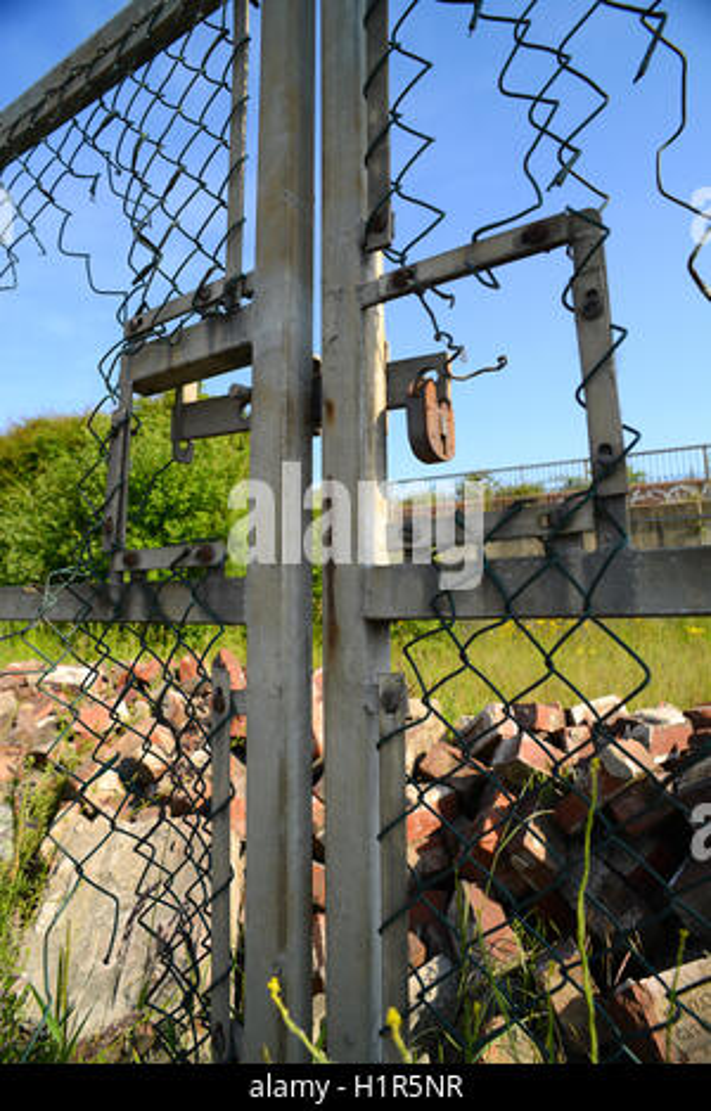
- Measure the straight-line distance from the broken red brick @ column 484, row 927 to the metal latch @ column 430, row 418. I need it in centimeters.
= 79.5
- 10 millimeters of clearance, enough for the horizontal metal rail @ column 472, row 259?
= No.
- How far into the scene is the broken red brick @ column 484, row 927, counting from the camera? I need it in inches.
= 43.2
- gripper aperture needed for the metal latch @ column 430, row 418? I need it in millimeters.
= 43
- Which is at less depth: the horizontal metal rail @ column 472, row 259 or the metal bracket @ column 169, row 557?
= horizontal metal rail
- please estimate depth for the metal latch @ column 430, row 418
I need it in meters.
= 0.700
